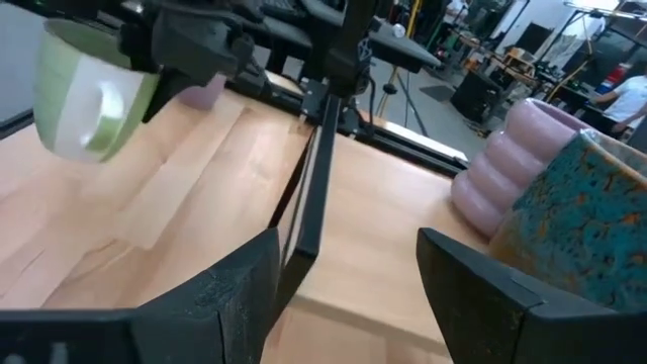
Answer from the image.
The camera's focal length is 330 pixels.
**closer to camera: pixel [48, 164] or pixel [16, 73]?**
Pixel [48, 164] is closer to the camera.

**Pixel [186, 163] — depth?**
I'd estimate 43.2 centimeters.

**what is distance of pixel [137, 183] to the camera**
Pixel [137, 183] sits about 37.4 centimeters away.

